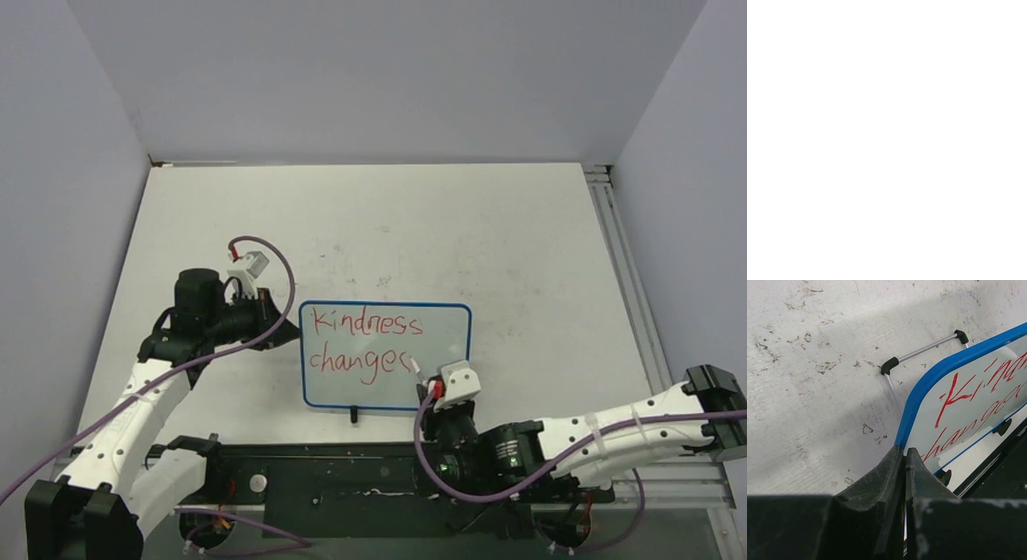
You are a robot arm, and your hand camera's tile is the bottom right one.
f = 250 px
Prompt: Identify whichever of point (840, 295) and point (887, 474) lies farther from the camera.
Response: point (840, 295)

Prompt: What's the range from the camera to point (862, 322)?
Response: 28.4cm

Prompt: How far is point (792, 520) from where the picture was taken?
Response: 3.2cm

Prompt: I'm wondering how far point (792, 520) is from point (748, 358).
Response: 23.3cm

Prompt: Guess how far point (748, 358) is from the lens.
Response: 23.0cm

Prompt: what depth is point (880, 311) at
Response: 29.6cm

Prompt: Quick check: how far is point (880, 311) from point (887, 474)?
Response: 24.7cm

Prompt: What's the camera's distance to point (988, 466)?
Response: 39.9cm

